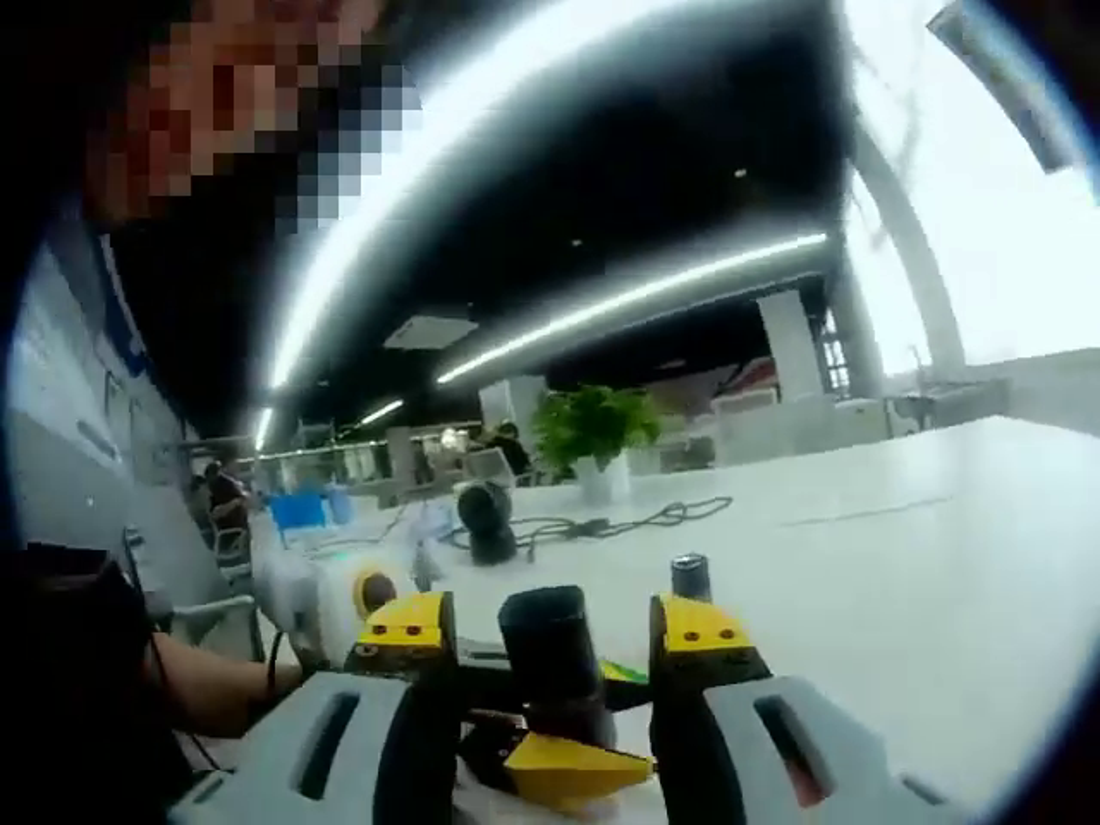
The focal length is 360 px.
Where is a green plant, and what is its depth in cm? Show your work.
Position in the image: (597, 421)
Endpoints: (538, 437), (657, 416)
Apparent span = sqrt((657 - 538)^2 + (437 - 416)^2) = 121 px
True span ≈ 30.5 cm
Distance = focal length * true span / apparent span = 360 * 30.5 / 121 = 90.7 cm
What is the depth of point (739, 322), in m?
4.922
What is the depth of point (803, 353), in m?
4.180
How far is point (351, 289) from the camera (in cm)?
275.2
